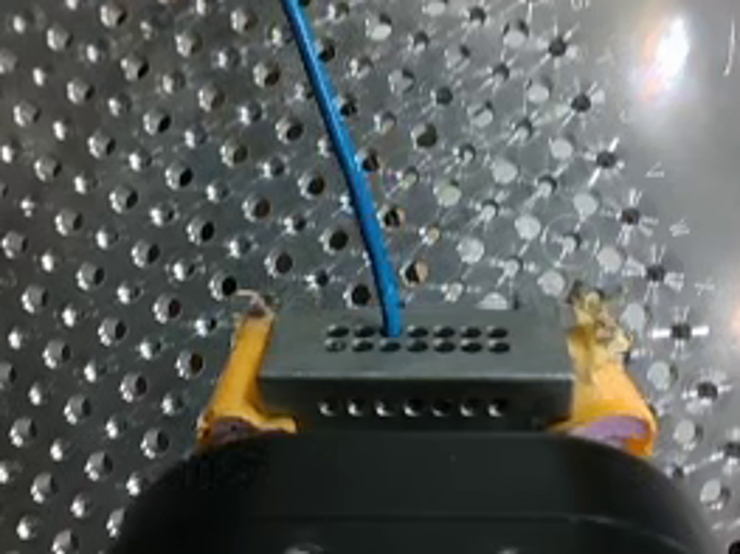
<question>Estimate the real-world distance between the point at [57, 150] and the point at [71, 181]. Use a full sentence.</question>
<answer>The estimated distance from the point at [71, 181] to the point at [57, 150] is 1.2 cm.</answer>
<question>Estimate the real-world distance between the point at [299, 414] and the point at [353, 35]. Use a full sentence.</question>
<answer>The estimated distance from the point at [353, 35] to the point at [299, 414] is 19.4 cm.</answer>
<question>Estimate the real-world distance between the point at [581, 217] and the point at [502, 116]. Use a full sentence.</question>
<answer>The estimated distance from the point at [502, 116] to the point at [581, 217] is 4.2 cm.</answer>
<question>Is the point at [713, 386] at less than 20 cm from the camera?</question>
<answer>No.</answer>
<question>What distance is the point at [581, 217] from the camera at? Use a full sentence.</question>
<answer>Seen from the camera, the point at [581, 217] lies at a depth of 26.8 cm.</answer>
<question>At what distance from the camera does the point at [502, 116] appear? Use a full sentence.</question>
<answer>The range from the camera to the point at [502, 116] is 27.4 cm.</answer>
